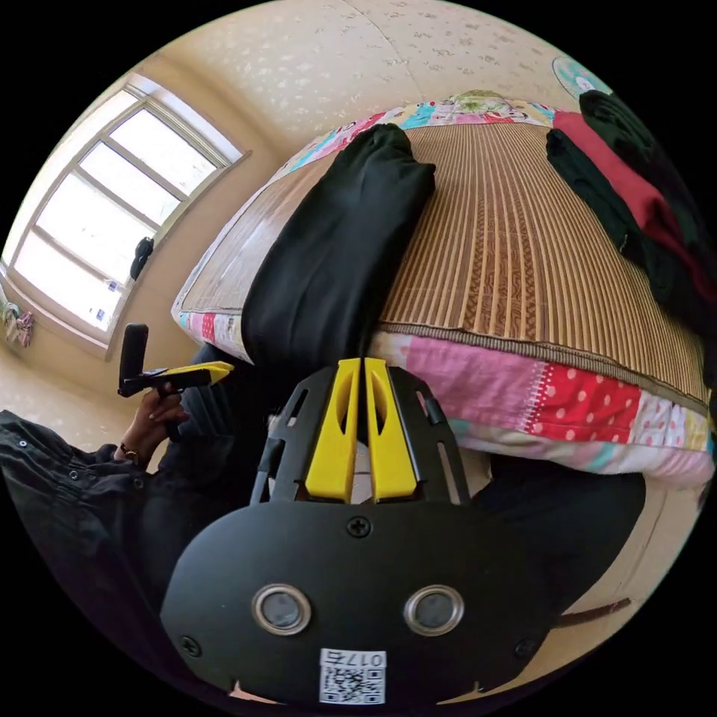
pixel (511, 270) camera range: 0.143 meters
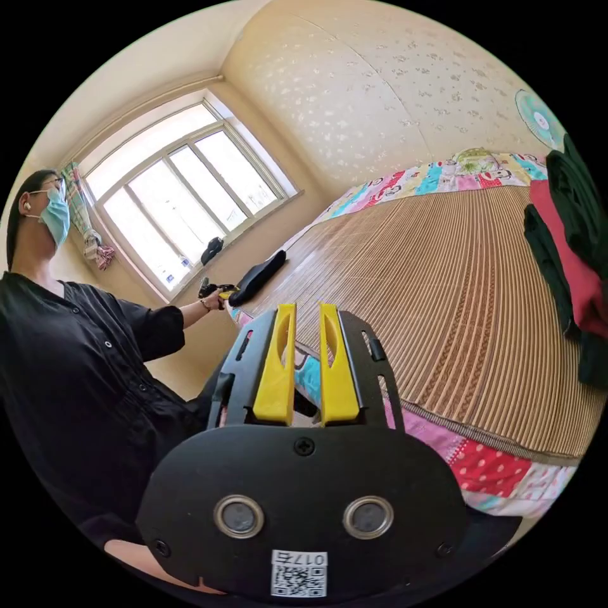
pixel (383, 226) camera range: 0.536 meters
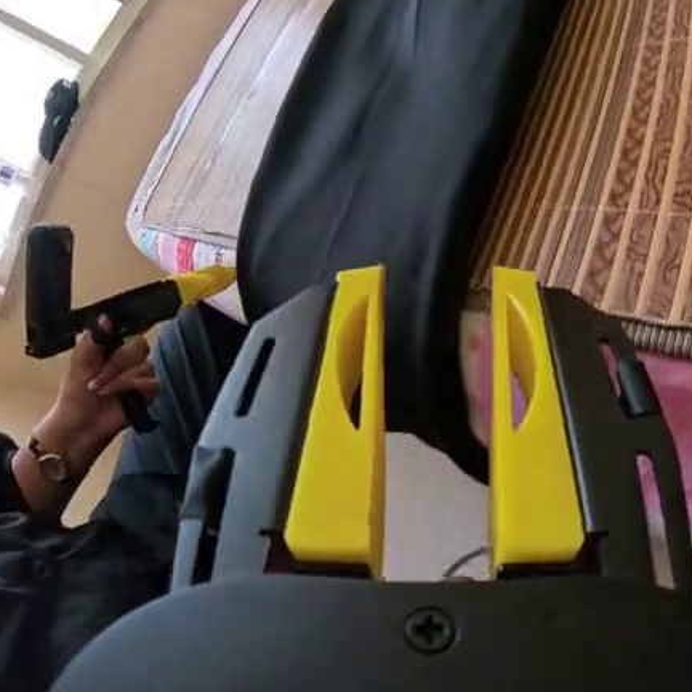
pixel (217, 345) camera range: 0.515 meters
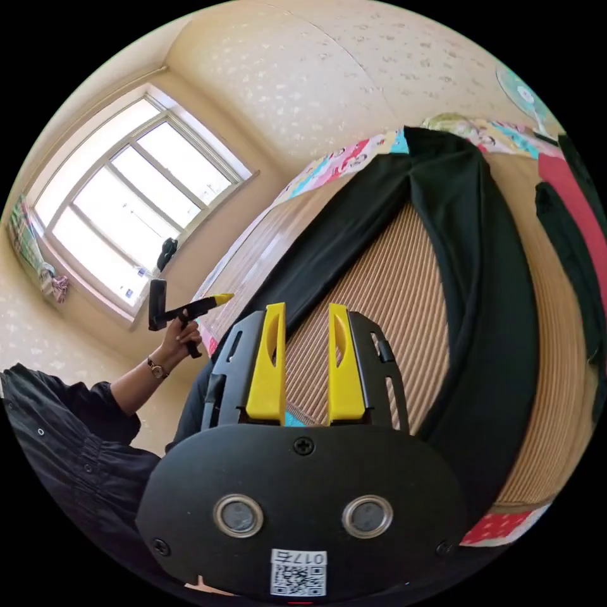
pixel (220, 223) camera range: 1.250 meters
